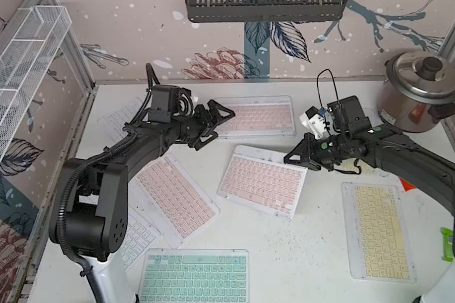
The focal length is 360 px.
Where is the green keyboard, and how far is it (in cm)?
(178, 284), 82.1 cm
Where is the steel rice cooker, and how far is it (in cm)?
(419, 90), 95.4 cm
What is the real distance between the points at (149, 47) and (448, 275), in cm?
99.2
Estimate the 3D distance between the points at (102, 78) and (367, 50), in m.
0.916
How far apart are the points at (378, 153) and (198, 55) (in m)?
0.733
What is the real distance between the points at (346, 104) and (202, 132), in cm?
33.5
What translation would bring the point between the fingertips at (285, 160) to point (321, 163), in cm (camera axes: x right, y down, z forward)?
7.0, -0.4, -7.5
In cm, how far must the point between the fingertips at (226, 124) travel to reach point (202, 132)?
10.6
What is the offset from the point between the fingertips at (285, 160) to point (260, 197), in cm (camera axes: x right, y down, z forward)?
-6.0, 9.1, 0.4
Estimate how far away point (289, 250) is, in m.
0.872
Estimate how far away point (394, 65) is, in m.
1.020
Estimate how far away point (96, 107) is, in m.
1.188
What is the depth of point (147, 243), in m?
0.880
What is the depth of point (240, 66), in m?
1.249
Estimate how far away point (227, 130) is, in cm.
108.4
